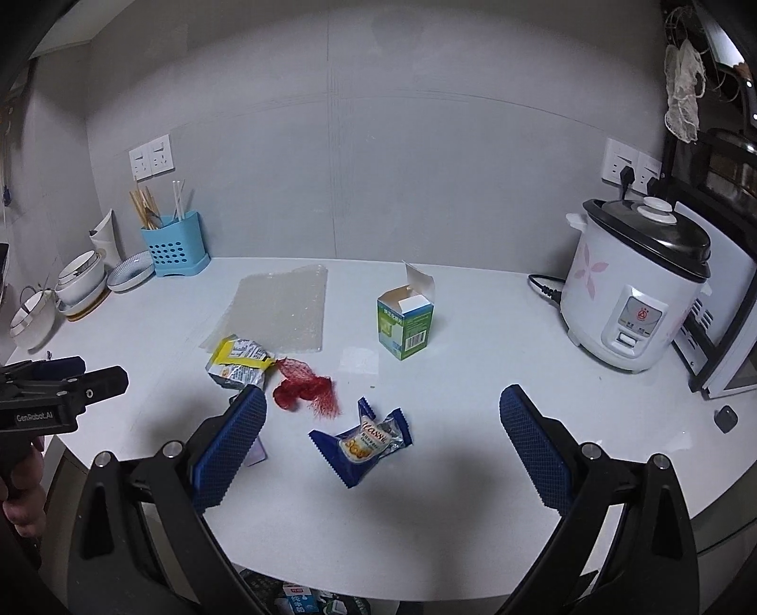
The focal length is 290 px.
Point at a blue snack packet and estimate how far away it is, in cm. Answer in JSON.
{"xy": [353, 451], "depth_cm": 24.1}
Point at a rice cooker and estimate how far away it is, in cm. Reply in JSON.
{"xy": [627, 287], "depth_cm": 27.8}
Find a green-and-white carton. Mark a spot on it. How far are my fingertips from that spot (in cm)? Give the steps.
Where the fingertips would meet: at (388, 389), depth ≈ 12.9 cm
Green-and-white carton: at (406, 308), depth ≈ 34.3 cm
Ahead = object depth - fingertip depth = 34.3 - 12.9 = 21.4 cm
Right of the fingertips ≈ 2.3 cm
Down from the fingertips ≈ -3.6 cm
Distance = √(ahead² + right² + down²) = √(21.4² + 2.3² + (-3.6)²) = 21.8 cm
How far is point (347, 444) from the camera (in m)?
0.242
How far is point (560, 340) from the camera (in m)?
0.408
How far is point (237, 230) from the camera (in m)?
0.569
